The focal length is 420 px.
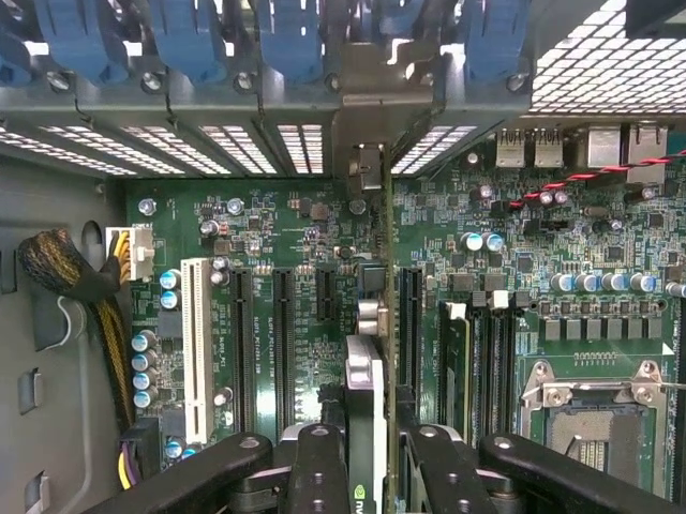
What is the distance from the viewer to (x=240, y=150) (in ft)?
0.457

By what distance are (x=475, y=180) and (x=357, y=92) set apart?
12.8 cm

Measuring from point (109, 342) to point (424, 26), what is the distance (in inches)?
7.13

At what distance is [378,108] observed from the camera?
9.7 centimetres

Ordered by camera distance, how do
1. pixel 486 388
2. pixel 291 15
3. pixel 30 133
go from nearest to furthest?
pixel 291 15 → pixel 30 133 → pixel 486 388

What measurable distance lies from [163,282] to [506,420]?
0.181m

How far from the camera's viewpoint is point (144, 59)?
0.092m

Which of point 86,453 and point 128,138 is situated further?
point 86,453

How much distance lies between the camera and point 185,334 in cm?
19.4

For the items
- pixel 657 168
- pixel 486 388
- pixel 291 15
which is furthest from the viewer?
pixel 486 388

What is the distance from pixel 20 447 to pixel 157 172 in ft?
0.375

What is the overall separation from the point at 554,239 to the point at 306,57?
172 millimetres

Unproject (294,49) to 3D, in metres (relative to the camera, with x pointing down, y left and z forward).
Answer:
(-0.042, 0.009, 0.083)

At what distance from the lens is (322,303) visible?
0.200 m

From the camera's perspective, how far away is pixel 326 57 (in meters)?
0.091

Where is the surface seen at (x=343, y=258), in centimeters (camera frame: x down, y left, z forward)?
(-0.2, -0.1, 20.5)

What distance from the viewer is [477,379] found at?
210mm

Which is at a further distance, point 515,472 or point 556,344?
point 556,344

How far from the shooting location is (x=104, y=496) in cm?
19.1

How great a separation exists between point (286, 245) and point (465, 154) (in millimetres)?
97

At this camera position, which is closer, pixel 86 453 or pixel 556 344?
pixel 86 453

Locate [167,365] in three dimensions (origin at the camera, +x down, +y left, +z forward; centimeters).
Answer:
(5.1, 8.5, 20.5)

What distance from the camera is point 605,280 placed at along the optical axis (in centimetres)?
20.9
